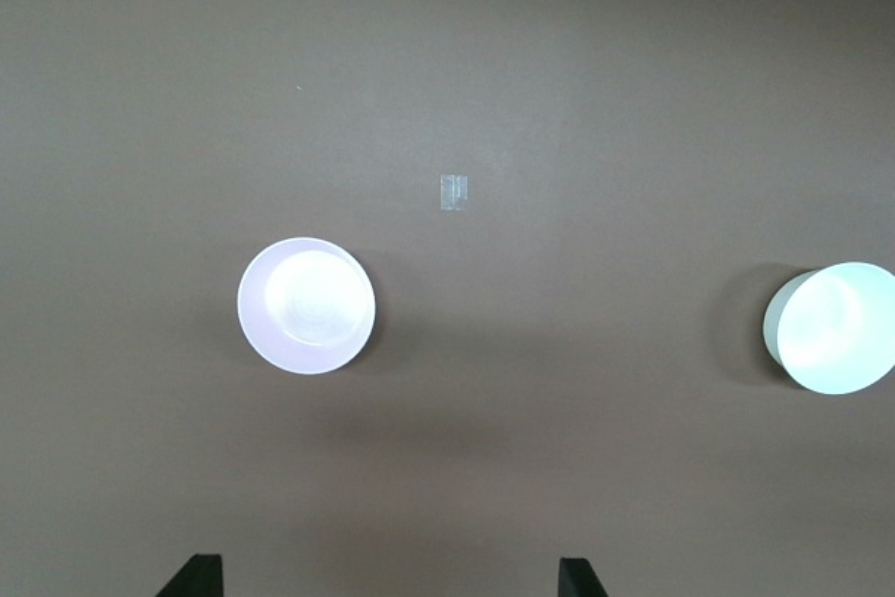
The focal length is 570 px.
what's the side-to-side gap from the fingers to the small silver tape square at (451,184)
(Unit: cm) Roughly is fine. right: 3
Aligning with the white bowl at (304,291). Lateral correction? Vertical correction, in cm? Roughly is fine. left: 11, up: 9
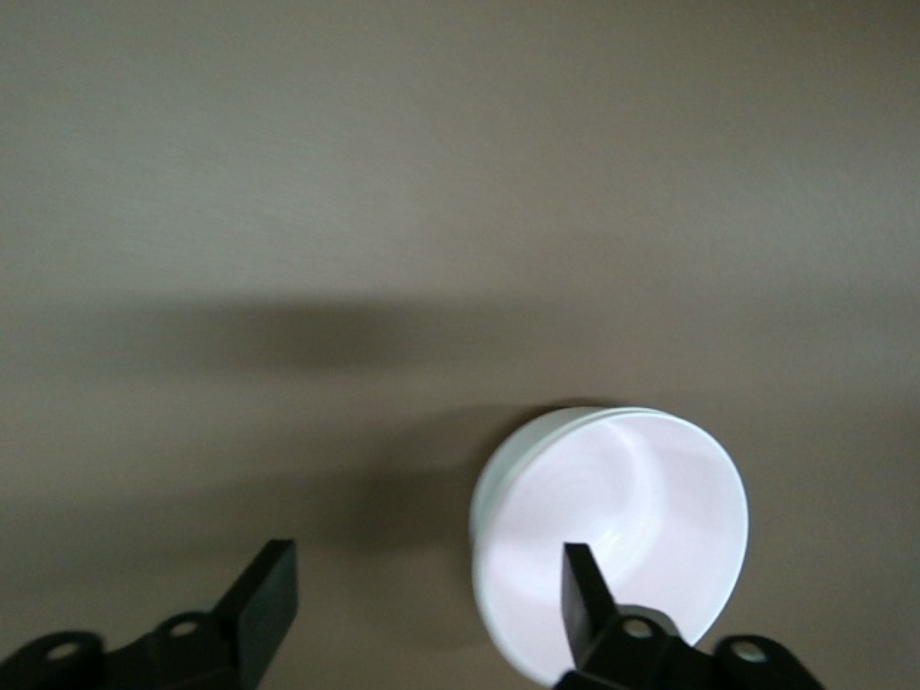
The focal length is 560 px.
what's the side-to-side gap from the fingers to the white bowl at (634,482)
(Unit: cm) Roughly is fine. right: 9
